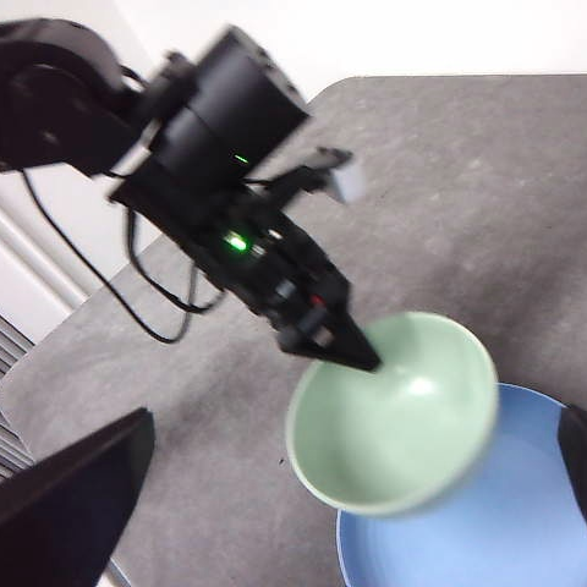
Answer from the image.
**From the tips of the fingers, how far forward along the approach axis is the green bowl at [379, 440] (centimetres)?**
Approx. 21.8 centimetres.

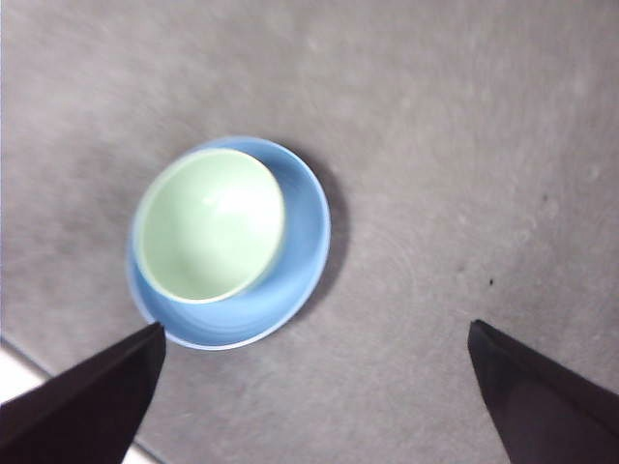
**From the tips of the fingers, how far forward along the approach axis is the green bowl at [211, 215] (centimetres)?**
Approx. 28.8 centimetres.

